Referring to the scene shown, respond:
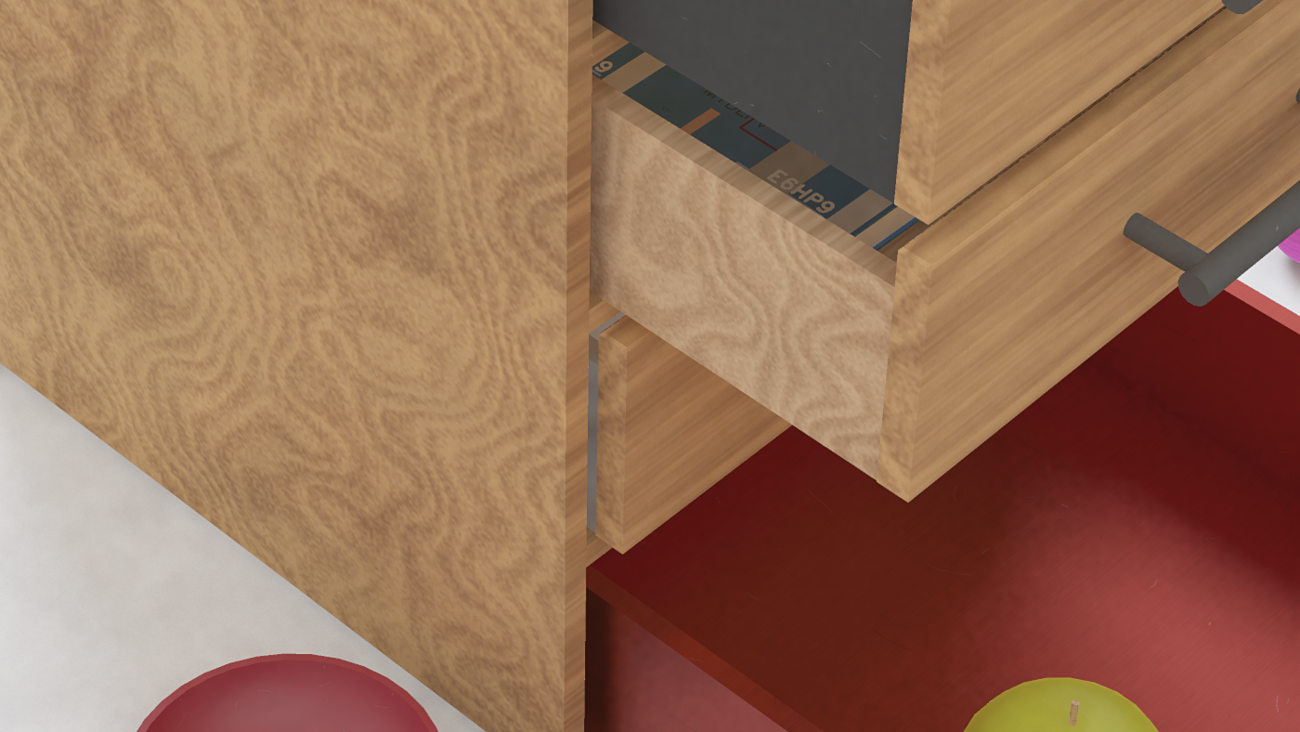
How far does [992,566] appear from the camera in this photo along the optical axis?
128.2 cm

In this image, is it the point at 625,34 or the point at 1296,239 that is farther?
the point at 1296,239

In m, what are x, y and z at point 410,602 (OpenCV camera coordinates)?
(-0.083, 0.082, 1.228)

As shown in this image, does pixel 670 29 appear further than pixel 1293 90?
No

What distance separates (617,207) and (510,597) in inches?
7.27

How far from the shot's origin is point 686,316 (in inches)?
41.29

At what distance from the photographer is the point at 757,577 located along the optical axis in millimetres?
1276

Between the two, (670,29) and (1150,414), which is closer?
(670,29)

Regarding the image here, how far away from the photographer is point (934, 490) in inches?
51.54

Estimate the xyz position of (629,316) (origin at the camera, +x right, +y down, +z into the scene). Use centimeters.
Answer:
(-0.6, -1.5, 107.1)

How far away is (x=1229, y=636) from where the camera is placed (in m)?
1.260

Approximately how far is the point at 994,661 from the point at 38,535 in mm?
354

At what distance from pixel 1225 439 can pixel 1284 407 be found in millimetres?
39

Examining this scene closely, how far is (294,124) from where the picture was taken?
44.01 inches

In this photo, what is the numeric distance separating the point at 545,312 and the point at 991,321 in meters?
0.148

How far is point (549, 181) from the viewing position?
1.033m

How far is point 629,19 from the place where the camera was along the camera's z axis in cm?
99.4

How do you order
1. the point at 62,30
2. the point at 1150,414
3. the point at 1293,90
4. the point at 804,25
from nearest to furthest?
1. the point at 804,25
2. the point at 1293,90
3. the point at 62,30
4. the point at 1150,414

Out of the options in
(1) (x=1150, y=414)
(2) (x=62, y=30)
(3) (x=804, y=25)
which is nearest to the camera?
(3) (x=804, y=25)

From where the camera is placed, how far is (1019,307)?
1005 mm

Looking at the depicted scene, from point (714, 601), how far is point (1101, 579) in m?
0.141

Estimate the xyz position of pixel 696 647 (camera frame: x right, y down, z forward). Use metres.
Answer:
(0.015, 0.092, 1.154)

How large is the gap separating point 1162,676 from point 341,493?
0.296 meters
